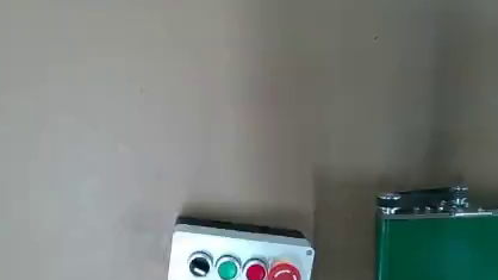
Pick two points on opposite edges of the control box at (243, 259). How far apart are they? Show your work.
Physical span ≈ 16.8 cm
Edge pixels: (171, 251), (311, 268)
Span in the image = √((311 − 171)² + (268 − 251)²) = 141 px
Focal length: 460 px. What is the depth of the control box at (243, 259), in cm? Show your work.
Distance = focal length × physical span ÷ span in the image = 460 × 16.8 ÷ 141 = 54.8 cm
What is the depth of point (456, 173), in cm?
60.5
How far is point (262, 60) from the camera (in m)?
0.58
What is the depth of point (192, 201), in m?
0.61
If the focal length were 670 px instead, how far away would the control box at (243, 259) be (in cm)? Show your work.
Distance = focal length × physical span ÷ span in the image = 670 × 16.8 ÷ 141 = 79.8 cm
